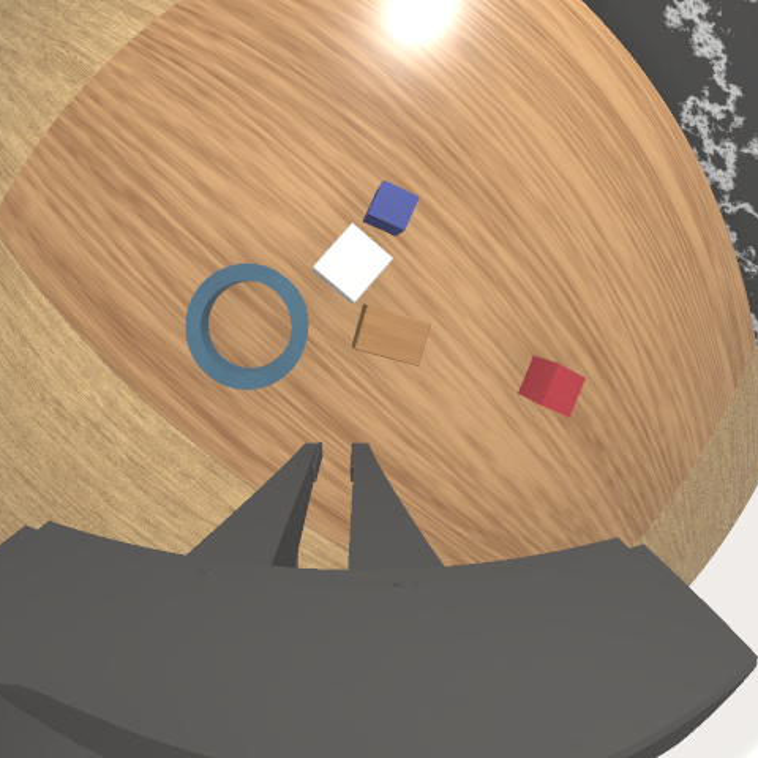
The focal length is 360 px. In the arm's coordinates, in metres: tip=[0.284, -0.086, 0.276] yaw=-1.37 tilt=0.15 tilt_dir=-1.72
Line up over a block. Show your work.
Block: at (390, 335)
Spot straight below the gripper: (322, 364)
Gap right in the picture ~ 0.057 m
Gap up in the picture ~ 0.028 m
Picture right, in the arm's axes = (cos(yaw), sin(yaw)) = (cos(-1.37), sin(-1.37)) = (0.199, -0.980)
Picture up, in the arm's axes = (-sin(yaw), cos(yaw)) = (0.980, 0.199)
Move = gap right * picture right + gap up * picture up = 0.057 * (0.199, -0.980) + 0.028 * (0.980, 0.199) = (0.039, -0.050) m
New position = tip + move = (0.284, -0.086) + (0.039, -0.050) = (0.323, -0.136) m
Length of the move = sqrt(0.039**2 + (-0.050)**2) = 0.063 m
Lined up already (within 0.02 m)? 0.063 >= 0.02, so no
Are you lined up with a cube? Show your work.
Cube: at (390, 209)
Spot straight below the gripper: (322, 364)
Gap right in the picture ~ 0.054 m
Gap up in the picture ~ 0.132 m
Picture right, in the arm's axes = (cos(yaw), sin(yaw)) = (cos(-1.37), sin(-1.37)) = (0.199, -0.980)
Picture up, in the arm's axes = (-sin(yaw), cos(yaw)) = (0.980, 0.199)
Move = gap right * picture right + gap up * picture up = 0.054 * (0.199, -0.980) + 0.132 * (0.980, 0.199) = (0.140, -0.027) m
New position = tip + move = (0.284, -0.086) + (0.140, -0.027) = (0.424, -0.113) m
Length of the move = sqrt(0.140**2 + (-0.027)**2) = 0.143 m
Lined up (within 0.02 m)? 0.143 >= 0.02, so no
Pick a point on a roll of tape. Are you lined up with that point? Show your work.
Roll of tape: at (204, 340)
Spot straight below the gripper: (322, 364)
Gap right in the picture ~ -0.099 m
Gap up in the picture ~ 0.028 m
Picture right, in the arm's axes = (cos(yaw), sin(yaw)) = (cos(-1.37), sin(-1.37)) = (0.199, -0.980)
Picture up, in the arm's axes = (-sin(yaw), cos(yaw)) = (0.980, 0.199)
Move = gap right * picture right + gap up * picture up = -0.099 * (0.199, -0.980) + 0.028 * (0.980, 0.199) = (0.008, 0.103) m
New position = tip + move = (0.284, -0.086) + (0.008, 0.103) = (0.292, 0.017) m
Length of the move = sqrt(0.008**2 + 0.103**2) = 0.103 m
Lined up (within 0.02 m)? 0.103 >= 0.02, so no
